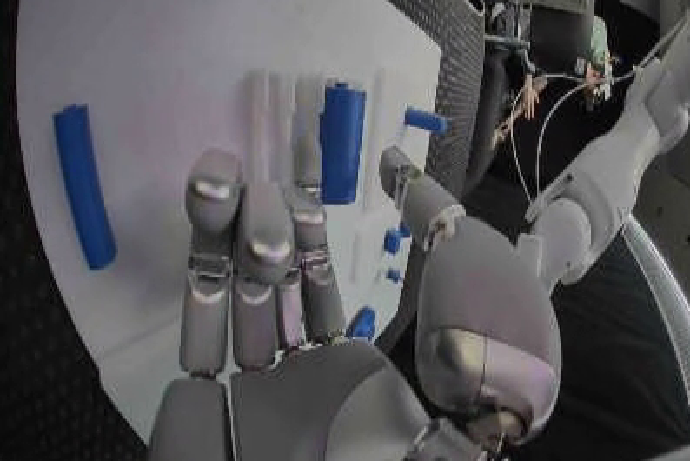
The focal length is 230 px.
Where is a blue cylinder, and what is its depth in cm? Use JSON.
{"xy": [341, 120], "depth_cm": 13.4}
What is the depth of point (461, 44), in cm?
36.1
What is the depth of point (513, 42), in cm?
79.8
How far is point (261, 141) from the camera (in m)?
0.12
